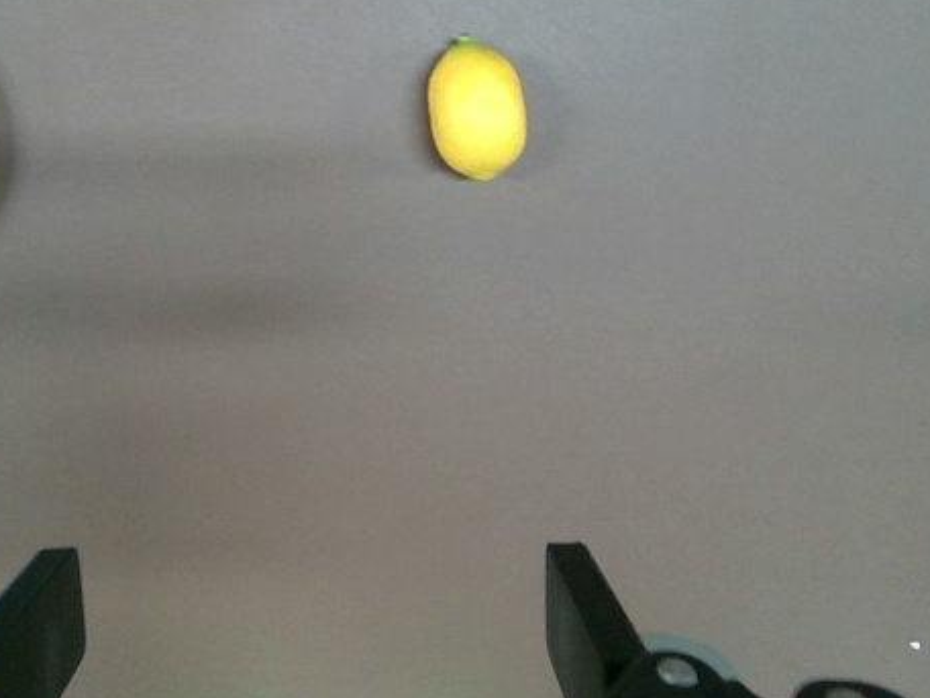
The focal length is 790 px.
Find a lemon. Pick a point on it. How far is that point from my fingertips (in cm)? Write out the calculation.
Where the fingertips would meet: pixel (316, 556), depth ≈ 16.4 cm
Lemon: pixel (478, 113), depth ≈ 48.3 cm
Forward = object depth - fingertip depth = 48.3 - 16.4 = 31.9 cm
Right of the fingertips ≈ 7.8 cm
Down from the fingertips ≈ -15.5 cm
Distance = sqrt(forward^2 + right^2 + down^2) = sqrt(31.9^2 + 7.8^2 + (-15.5)^2) = 36.3 cm
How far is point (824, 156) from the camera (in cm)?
54.7
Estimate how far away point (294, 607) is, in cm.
64.3
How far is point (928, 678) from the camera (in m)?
0.654
